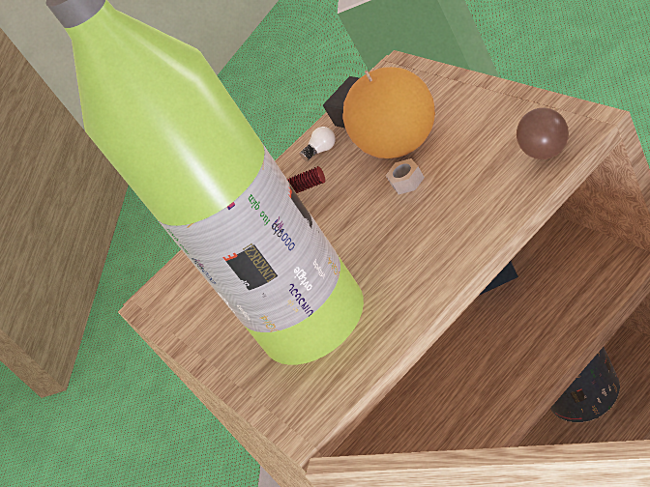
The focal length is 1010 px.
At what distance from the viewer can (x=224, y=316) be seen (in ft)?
2.735

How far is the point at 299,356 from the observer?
0.746 meters

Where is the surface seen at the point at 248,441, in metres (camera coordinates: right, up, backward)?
(-0.069, -0.177, -0.910)

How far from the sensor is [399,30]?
2.132 meters

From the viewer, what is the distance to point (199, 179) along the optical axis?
2.090 ft

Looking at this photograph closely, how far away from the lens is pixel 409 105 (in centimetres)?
82.4

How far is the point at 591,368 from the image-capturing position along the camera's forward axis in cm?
92.9

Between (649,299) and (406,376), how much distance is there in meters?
0.245

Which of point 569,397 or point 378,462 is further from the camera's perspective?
point 569,397

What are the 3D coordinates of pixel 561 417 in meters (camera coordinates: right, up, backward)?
(0.232, -0.171, -0.984)

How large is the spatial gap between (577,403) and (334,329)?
328mm

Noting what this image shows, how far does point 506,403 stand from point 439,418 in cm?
6.0

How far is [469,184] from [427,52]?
141.3cm

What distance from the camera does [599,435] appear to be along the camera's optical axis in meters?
0.960

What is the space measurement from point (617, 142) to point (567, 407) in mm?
298

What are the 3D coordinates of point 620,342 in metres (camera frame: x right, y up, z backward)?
(0.302, -0.101, -1.022)

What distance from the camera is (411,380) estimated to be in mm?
905

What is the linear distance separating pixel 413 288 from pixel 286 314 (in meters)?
0.101

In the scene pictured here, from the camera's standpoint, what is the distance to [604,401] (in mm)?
959

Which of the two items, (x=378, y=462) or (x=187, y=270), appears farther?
(x=187, y=270)
